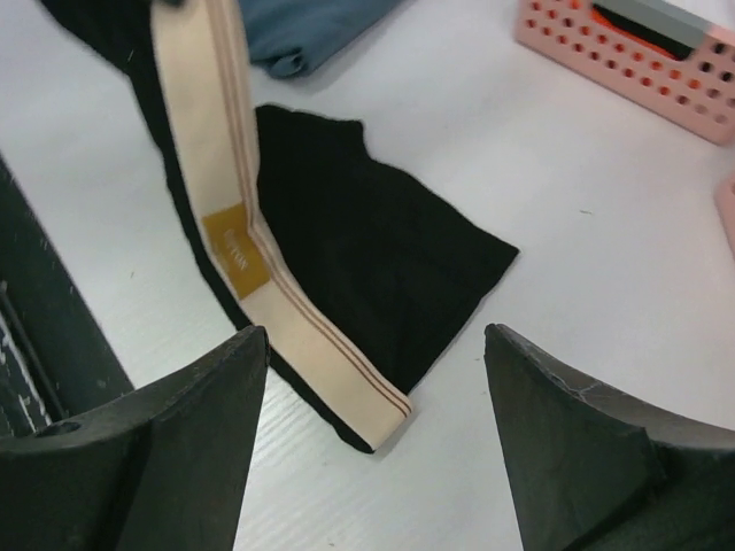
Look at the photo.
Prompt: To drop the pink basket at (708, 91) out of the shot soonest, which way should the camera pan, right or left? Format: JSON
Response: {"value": "left"}

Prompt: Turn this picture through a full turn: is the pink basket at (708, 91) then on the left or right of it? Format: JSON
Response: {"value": "right"}

